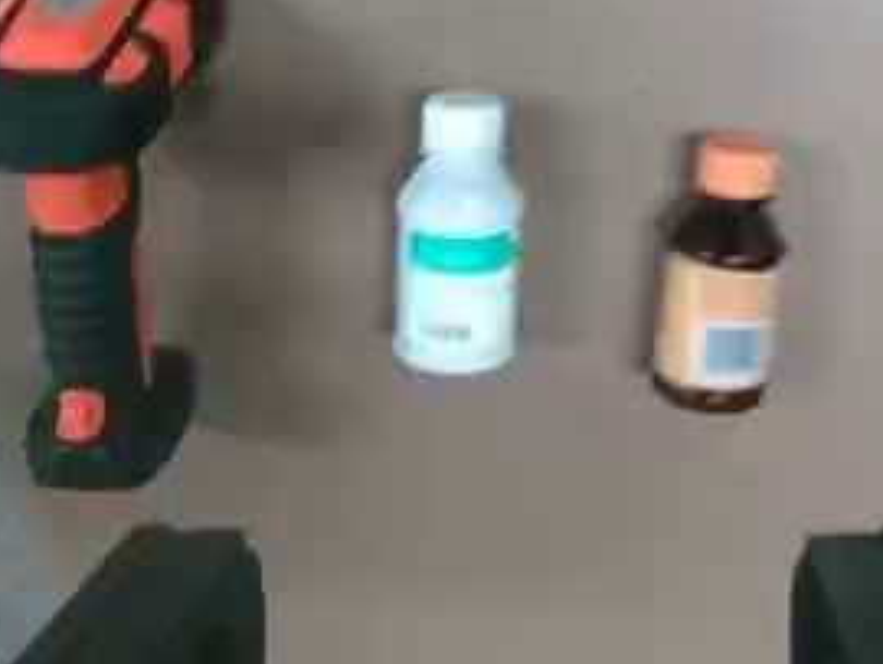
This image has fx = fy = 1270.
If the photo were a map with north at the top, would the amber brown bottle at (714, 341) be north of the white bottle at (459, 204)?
no
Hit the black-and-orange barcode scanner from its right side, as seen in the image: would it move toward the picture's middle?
no
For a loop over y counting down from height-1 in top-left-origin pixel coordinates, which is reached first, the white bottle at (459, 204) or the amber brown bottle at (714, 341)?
the amber brown bottle
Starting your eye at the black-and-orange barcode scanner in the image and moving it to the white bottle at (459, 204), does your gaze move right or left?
right
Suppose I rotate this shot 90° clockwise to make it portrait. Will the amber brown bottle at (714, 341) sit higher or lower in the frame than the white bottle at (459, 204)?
lower
